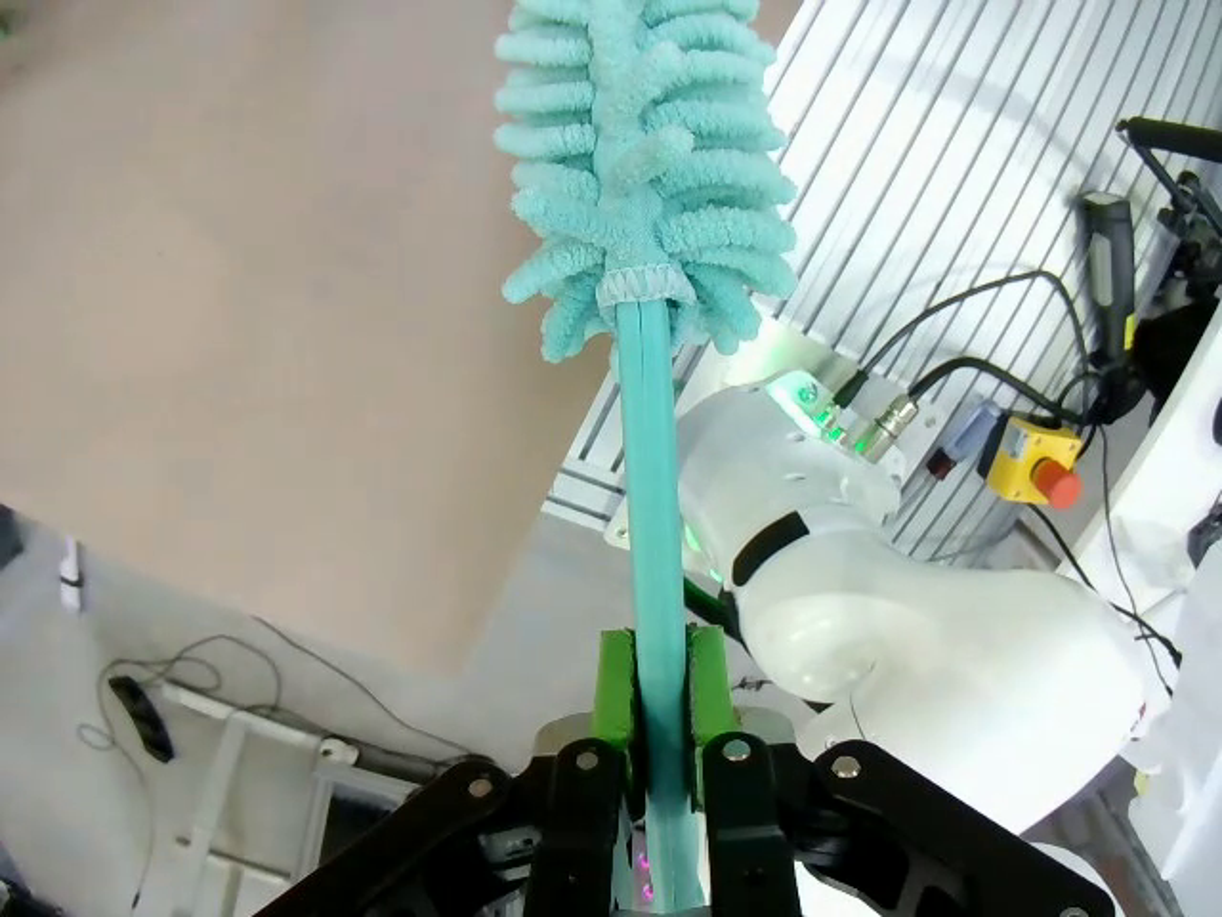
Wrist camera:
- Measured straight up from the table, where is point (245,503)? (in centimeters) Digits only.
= 0.0
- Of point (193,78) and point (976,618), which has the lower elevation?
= point (193,78)
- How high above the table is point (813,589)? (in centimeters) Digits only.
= 10.1
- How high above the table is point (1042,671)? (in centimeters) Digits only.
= 22.0
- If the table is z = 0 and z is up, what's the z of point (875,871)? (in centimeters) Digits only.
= 32.9
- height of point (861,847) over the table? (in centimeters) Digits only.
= 32.6
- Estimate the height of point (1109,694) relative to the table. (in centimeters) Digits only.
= 24.0
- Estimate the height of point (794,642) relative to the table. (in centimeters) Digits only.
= 10.9
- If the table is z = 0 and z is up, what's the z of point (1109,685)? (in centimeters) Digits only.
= 23.7
